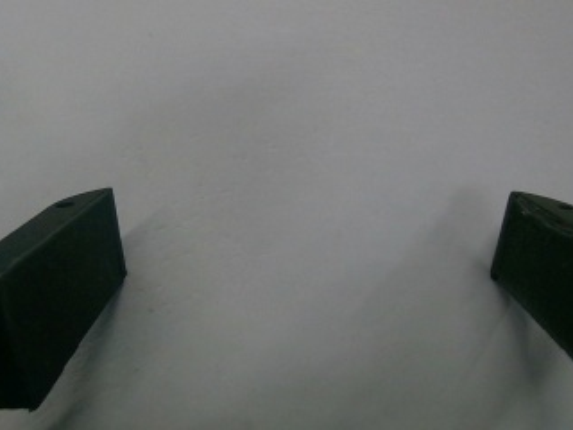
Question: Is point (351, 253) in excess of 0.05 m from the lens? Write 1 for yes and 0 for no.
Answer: 1

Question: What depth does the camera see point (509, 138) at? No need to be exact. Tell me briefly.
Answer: About 0.12 m.

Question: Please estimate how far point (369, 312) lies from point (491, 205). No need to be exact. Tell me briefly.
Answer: Estimated: 0.05 m.

